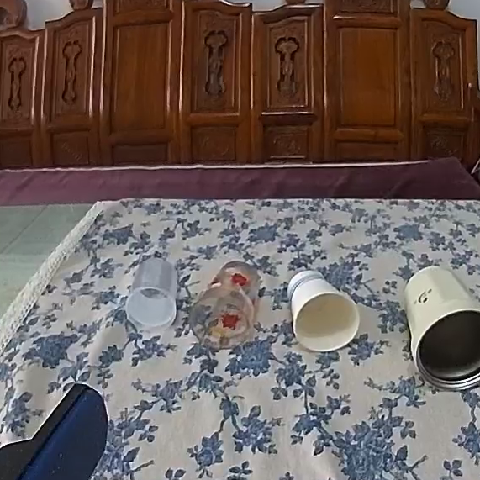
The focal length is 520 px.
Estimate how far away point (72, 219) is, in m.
0.86
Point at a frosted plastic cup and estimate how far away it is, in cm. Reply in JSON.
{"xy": [150, 304], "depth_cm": 56.4}
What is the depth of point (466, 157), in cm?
155.9
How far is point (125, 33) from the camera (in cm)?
148.6
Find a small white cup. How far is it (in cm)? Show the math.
Location: (324, 312)
Opposite edges: (292, 314), (356, 305)
Size in the image = sqrt((356 - 292)^2 + (314 - 305)^2) = 65 px
Real size ≈ 6.9 cm
Depth = focal length * real size / size in the image = 520 * 6.9 / 65 = 55.2 cm
